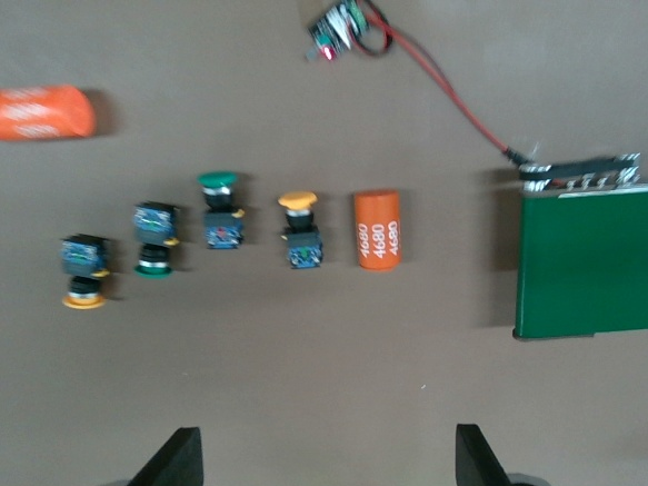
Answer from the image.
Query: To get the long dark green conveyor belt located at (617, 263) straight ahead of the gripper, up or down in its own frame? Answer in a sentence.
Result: In gripper coordinates, pointing straight at the long dark green conveyor belt located at (617, 263) requires the gripper to move up.
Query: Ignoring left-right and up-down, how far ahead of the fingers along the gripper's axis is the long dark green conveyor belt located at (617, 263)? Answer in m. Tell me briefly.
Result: Looks like 0.261 m.
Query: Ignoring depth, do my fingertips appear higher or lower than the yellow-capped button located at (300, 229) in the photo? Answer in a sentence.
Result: In the photo, the fingertips appear lower than the yellow-capped button located at (300, 229).
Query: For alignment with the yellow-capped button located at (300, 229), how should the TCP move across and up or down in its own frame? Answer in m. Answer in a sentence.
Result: In the gripper frame, pointing the fingers straight at the yellow-capped button located at (300, 229) calls for a shift of 0.052 m left and 0.081 m up.
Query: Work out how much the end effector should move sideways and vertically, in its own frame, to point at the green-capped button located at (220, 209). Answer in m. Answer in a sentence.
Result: To line the gripper up with the green-capped button located at (220, 209) in its own frame, it should move 0.135 m left and 0.102 m up.
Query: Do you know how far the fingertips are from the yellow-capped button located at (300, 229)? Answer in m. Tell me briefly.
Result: Around 0.311 m to the yellow-capped button located at (300, 229).
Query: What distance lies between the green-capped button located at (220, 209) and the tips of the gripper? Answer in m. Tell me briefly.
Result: Something like 0.338 m.
